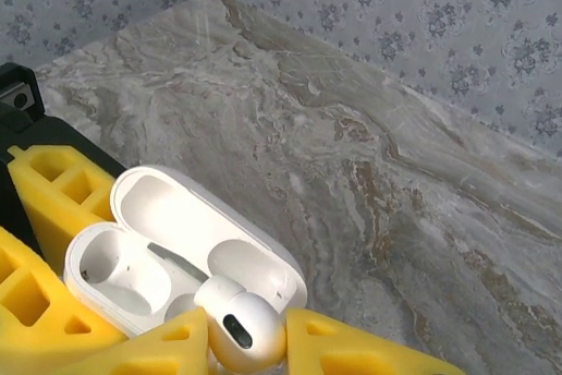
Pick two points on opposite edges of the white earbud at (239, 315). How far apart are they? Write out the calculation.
True span ≈ 2.1 cm
Opposite edges: (225, 277), (260, 371)
Span in the image = √((260 - 225)² + (371 - 277)²) = 100 px
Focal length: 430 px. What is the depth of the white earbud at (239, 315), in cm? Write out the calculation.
Depth = focal length × true span / span in the image = 430 × 2.1 / 100 = 9.0 cm
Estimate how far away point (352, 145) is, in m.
0.541
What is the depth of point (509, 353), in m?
0.372
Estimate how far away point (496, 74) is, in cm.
53.9
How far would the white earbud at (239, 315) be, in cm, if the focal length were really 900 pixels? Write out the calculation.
Depth = focal length × true span / span in the image = 900 × 2.1 / 100 = 18.9 cm
